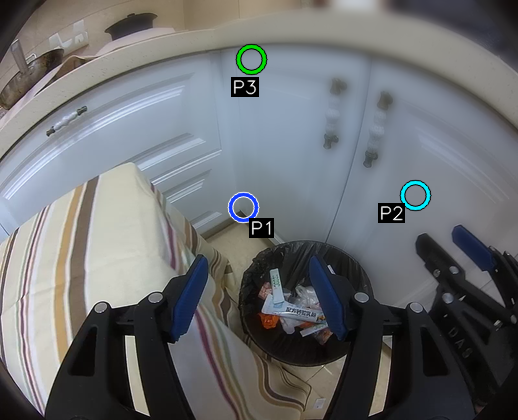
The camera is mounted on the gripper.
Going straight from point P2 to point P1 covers 65.0 centimeters.
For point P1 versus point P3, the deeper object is point P1.
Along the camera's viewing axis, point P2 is 23.0 centimeters out.
